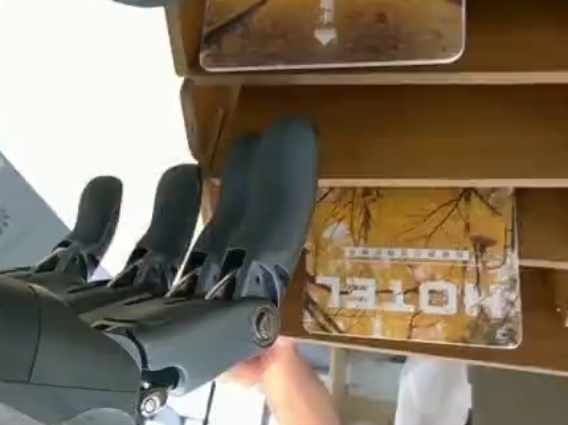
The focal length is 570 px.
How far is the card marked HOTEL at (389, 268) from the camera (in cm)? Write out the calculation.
Actual span ≈ 5.1 cm
Endpoints: (309, 268), (518, 268)
Span in pixels = 518 - 309 = 209 px
Distance = focal length * actual span / span in pixels = 570 * 5.1 / 209 = 13.9 cm
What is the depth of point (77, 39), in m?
0.290
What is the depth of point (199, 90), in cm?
14.4
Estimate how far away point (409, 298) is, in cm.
14.4
